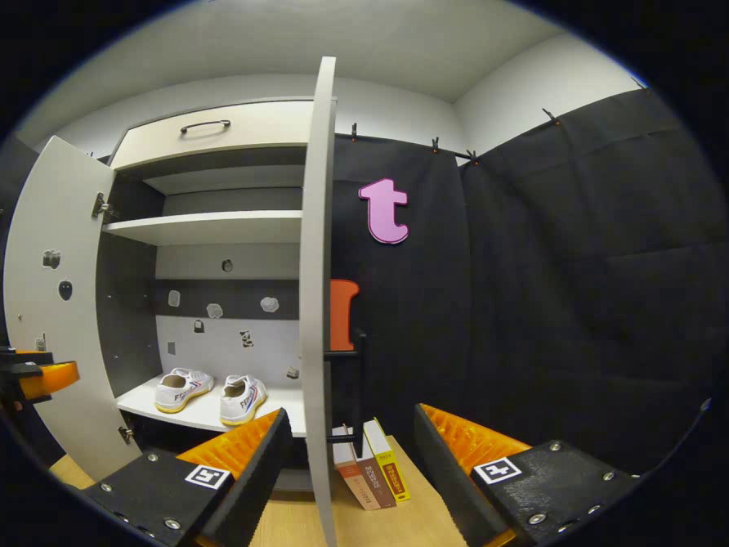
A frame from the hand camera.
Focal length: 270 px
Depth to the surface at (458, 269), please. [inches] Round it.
Approximately 37in.
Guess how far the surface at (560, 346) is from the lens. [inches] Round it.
24in from the camera.
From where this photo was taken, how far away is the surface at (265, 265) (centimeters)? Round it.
70cm, roughly.
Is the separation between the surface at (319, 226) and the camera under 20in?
yes
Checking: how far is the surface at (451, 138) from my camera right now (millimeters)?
1422mm from the camera.
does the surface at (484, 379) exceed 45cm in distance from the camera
yes
